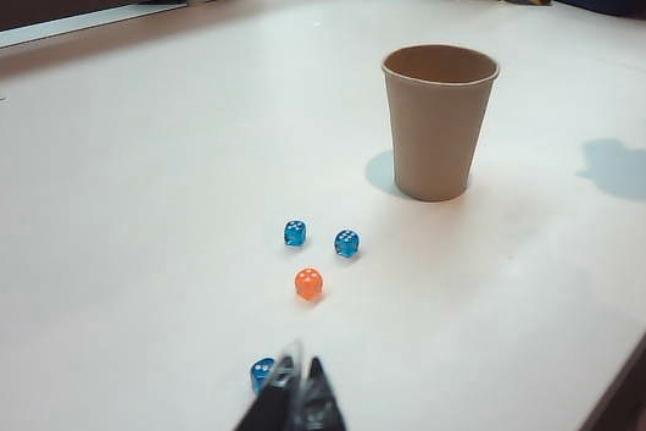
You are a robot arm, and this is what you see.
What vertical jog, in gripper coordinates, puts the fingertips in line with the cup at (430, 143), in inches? 3.4 in down
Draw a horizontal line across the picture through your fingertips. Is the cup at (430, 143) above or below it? Above
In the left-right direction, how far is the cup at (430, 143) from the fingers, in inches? 2.3 in right
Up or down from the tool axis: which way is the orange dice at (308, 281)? Down
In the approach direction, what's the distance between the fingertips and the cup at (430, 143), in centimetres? About 25.6 cm
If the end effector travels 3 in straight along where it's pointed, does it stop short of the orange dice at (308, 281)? Yes
